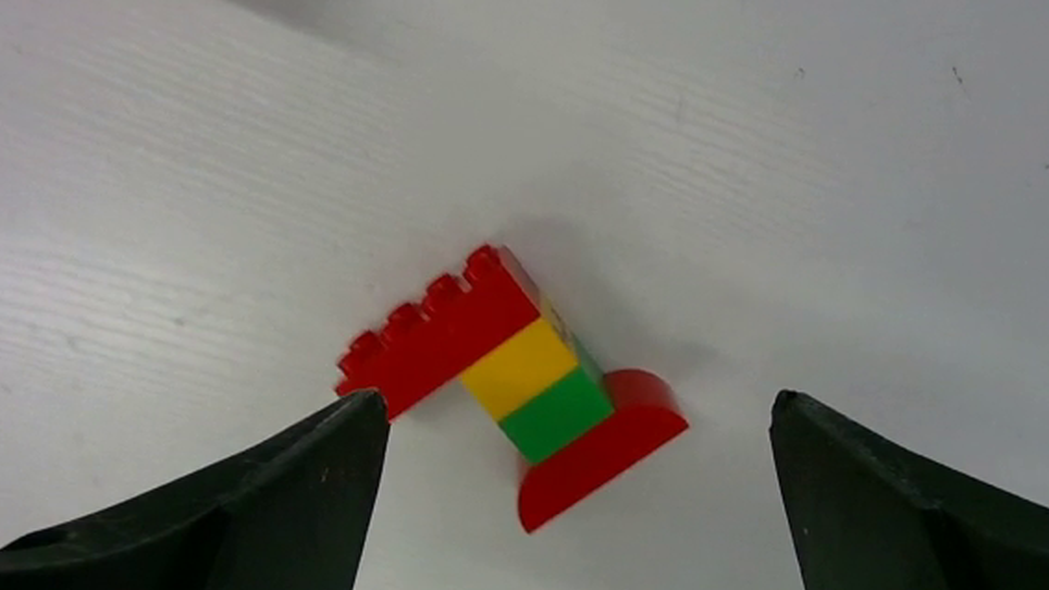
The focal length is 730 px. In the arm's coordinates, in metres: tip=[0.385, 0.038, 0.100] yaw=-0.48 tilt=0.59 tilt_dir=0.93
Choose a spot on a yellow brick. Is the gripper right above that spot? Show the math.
Yellow brick: pixel (533, 357)
Where the gripper would land: (551, 300)
Offset right in the image ≈ -0.006 m
Offset up in the image ≈ -0.014 m
Image right, in the arm's axes = (cos(yaw), sin(yaw)) = (cos(-0.48), sin(-0.48)) = (0.887, -0.462)
Image up, in the arm's axes = (-sin(yaw), cos(yaw)) = (0.462, 0.887)
Move = offset right * image right + offset up * image up = -0.006 * (0.887, -0.462) + (-0.014) * (0.462, 0.887) = (-0.012, -0.010) m
Goal = tip + move = (0.385, 0.038) + (-0.012, -0.010) = (0.373, 0.028) m
Length of the move = sqrt((-0.012)^2 + (-0.010)^2) = 0.016 m
Lined up (within 0.02 m)? 0.016 < 0.02, so yes
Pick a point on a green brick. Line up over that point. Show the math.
Green brick: pixel (574, 404)
Where the gripper would land: (551, 300)
Offset right in the image ≈ 0.005 m
Offset up in the image ≈ -0.030 m
Image right, in the arm's axes = (cos(yaw), sin(yaw)) = (cos(-0.48), sin(-0.48)) = (0.887, -0.462)
Image up, in the arm's axes = (-sin(yaw), cos(yaw)) = (0.462, 0.887)
Move = offset right * image right + offset up * image up = 0.005 * (0.887, -0.462) + (-0.030) * (0.462, 0.887) = (-0.009, -0.029) m
Goal = tip + move = (0.385, 0.038) + (-0.009, -0.029) = (0.376, 0.009) m
Length of the move = sqrt((-0.009)^2 + (-0.029)^2) = 0.030 m
Lined up already (within 0.02 m)? 0.030 >= 0.02, so no
